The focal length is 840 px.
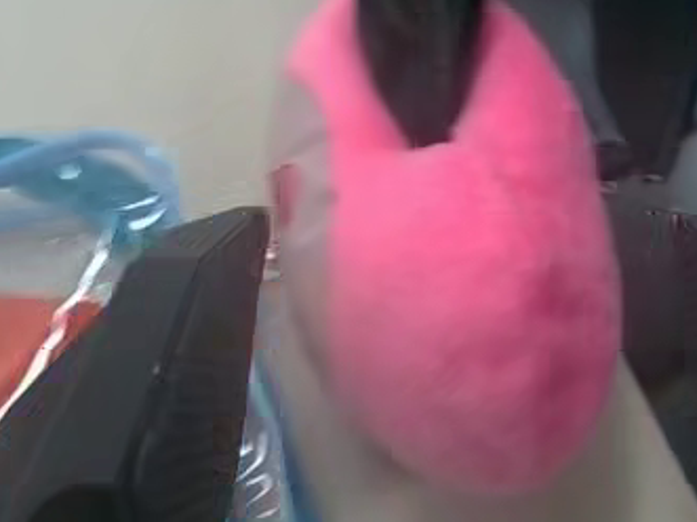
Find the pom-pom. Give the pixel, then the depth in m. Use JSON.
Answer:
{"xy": [457, 266], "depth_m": 0.110}

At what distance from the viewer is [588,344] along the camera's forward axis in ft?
0.373

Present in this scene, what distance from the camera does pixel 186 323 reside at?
0.237ft

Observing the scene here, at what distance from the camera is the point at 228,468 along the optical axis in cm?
8.3

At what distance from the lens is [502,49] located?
0.422ft

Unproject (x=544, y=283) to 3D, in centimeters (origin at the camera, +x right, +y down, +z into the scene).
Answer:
(2.6, 0.3, 10.9)

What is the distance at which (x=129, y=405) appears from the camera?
0.064m

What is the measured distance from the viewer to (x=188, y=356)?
0.071 m

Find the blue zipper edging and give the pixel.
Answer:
(57, 171)

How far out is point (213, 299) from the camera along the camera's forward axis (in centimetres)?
7.8

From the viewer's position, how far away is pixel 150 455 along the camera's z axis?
63mm

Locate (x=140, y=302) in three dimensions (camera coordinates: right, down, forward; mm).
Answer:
(-18, 3, 75)
